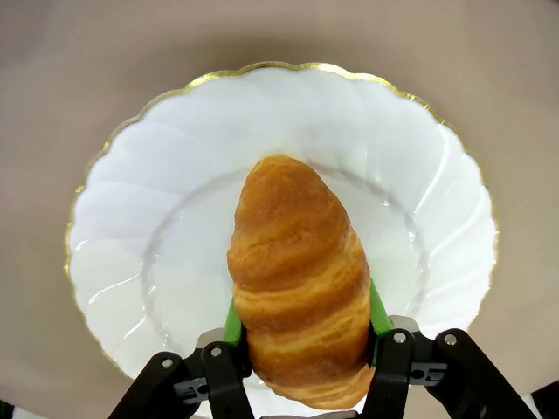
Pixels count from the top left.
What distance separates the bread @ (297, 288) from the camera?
107 millimeters.
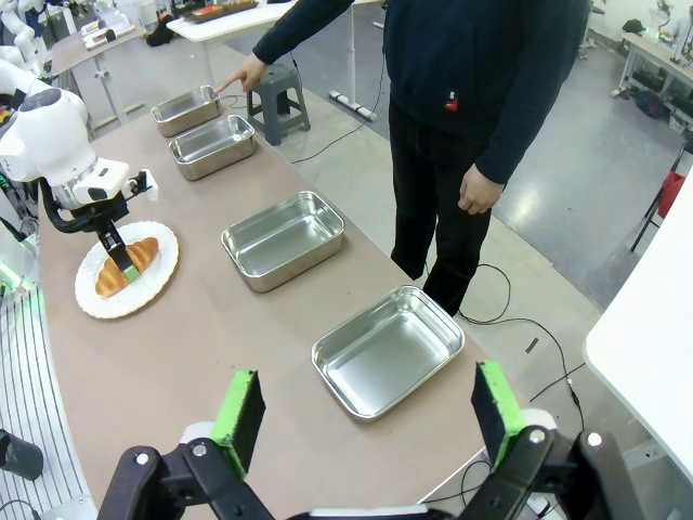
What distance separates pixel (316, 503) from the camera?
417 millimeters.
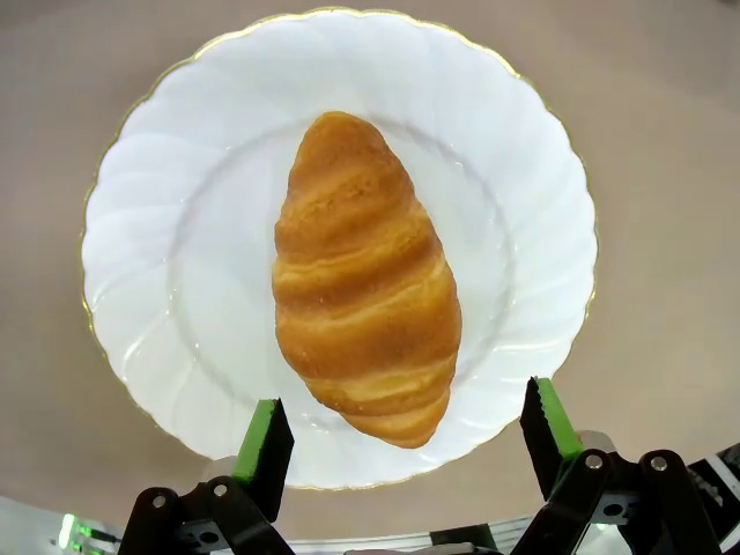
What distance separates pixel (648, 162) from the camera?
170 millimeters.
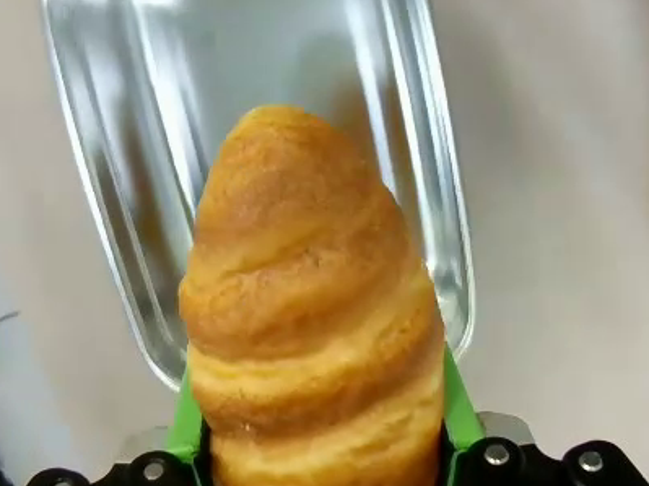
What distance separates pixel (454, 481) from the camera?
103 millimeters.
